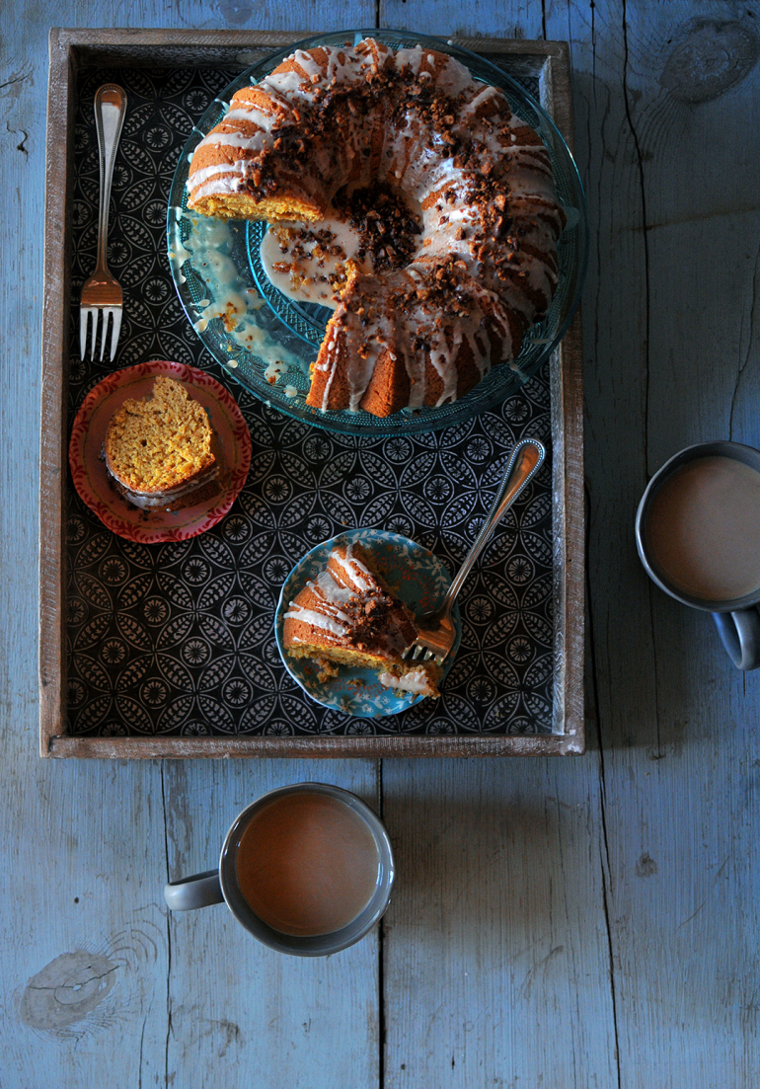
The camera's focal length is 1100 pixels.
need width of the ceramic mug at pixel (244, 911)
In inches, please. -> 4.0
Can you estimate how wide the wooden tray actually is? In inches, please. -> 14.1
Hey, how wide's the glass cake stand? In inches, please. -> 9.9
Let's figure out how wide the bundt cake at pixel (400, 208) is. In inches, please. -> 8.5
